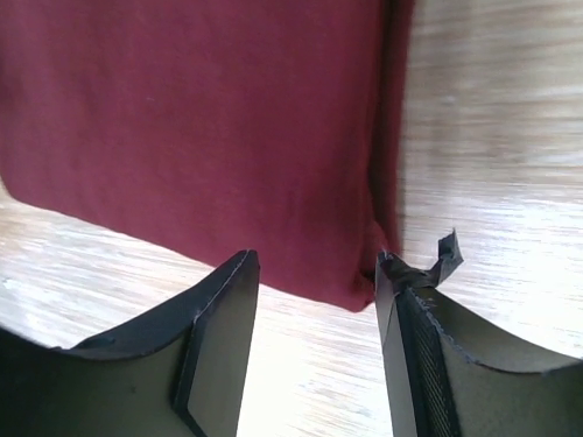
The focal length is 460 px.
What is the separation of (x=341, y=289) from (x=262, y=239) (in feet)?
0.133

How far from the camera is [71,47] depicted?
0.222 meters

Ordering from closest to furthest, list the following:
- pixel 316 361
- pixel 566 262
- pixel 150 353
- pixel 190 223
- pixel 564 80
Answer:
pixel 150 353 → pixel 564 80 → pixel 566 262 → pixel 190 223 → pixel 316 361

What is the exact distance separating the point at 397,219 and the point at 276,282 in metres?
0.060

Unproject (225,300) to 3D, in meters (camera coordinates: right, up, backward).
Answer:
(-0.014, -0.018, -0.102)

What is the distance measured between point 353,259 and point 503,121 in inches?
2.96

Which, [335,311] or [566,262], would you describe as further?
[335,311]

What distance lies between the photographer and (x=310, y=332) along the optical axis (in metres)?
0.253

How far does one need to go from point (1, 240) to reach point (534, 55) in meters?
0.448

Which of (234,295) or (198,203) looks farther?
(198,203)

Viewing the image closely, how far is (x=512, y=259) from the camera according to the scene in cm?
17.1

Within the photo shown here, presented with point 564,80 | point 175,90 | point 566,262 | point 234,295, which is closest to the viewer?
point 234,295

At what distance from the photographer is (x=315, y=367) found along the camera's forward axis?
0.867 feet

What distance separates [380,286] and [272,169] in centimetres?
6.8

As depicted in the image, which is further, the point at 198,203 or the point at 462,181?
the point at 198,203

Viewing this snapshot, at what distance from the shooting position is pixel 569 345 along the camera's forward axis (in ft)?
0.568

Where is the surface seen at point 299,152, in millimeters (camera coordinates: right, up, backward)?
(3, 26, -176)

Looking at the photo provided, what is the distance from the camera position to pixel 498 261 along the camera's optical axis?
0.175 meters

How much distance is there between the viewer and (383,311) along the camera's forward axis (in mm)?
147

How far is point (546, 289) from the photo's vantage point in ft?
0.554

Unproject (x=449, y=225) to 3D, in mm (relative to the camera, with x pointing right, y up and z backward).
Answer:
(63, -3, -179)

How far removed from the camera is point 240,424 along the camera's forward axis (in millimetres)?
338

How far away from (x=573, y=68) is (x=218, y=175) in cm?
13.9
